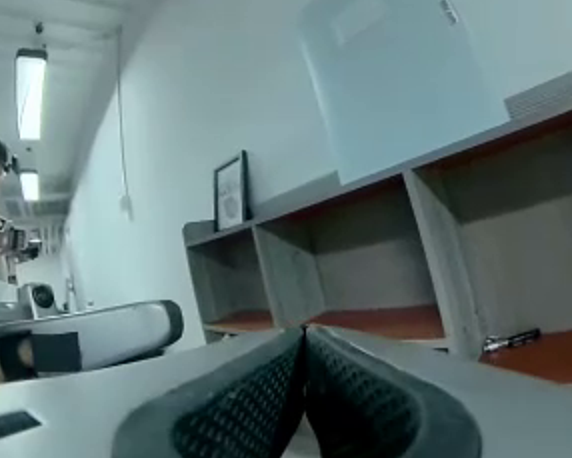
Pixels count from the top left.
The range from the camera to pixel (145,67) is 1287 mm.
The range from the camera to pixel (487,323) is 387 mm.
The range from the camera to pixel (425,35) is 302 mm.
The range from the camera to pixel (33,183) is 2983 mm.
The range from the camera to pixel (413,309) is 470 mm.
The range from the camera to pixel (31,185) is 2978 mm.
